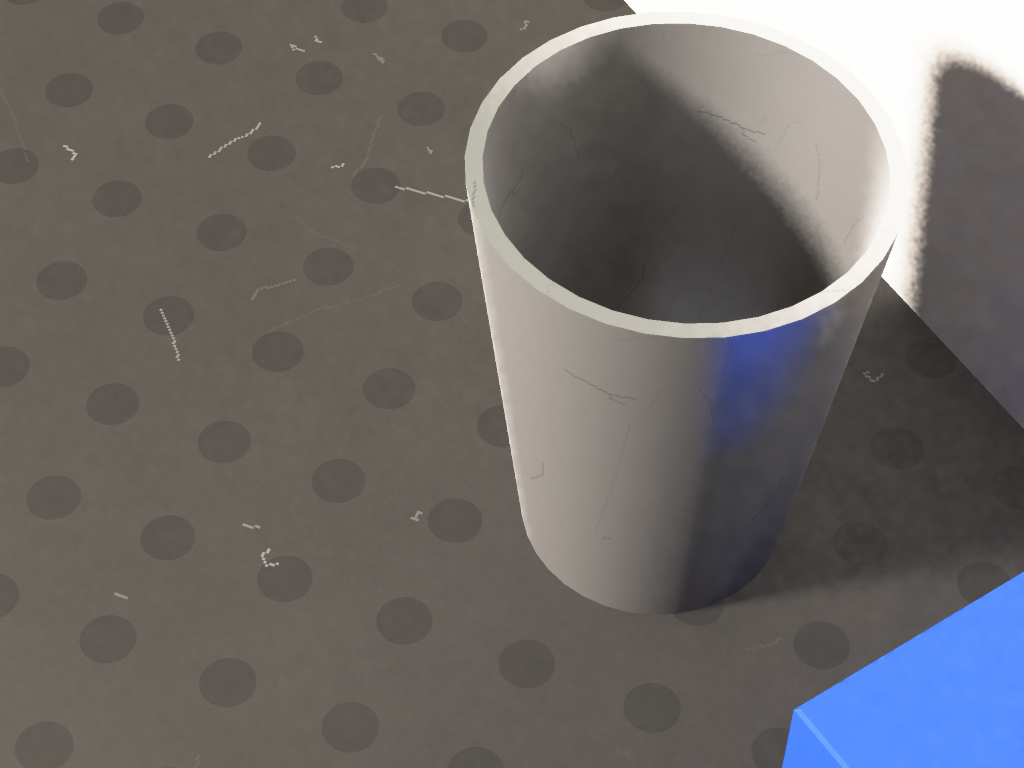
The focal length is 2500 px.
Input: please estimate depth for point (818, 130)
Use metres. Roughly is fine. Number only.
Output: 0.44
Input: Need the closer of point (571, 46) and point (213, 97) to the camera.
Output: point (571, 46)
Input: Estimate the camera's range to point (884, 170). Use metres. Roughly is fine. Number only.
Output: 0.42
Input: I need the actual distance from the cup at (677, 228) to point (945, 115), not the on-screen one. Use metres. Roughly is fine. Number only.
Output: 0.06
